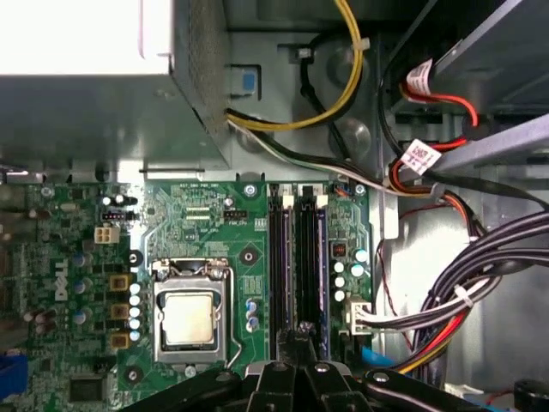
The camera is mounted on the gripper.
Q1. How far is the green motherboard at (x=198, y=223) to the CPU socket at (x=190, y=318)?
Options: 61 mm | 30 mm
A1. 61 mm

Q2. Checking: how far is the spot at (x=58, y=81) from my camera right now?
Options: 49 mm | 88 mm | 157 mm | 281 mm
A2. 88 mm

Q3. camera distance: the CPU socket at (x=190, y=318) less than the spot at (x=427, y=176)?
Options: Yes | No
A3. No

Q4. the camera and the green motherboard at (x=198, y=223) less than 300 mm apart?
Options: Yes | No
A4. Yes

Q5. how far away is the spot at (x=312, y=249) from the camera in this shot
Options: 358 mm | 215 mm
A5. 215 mm

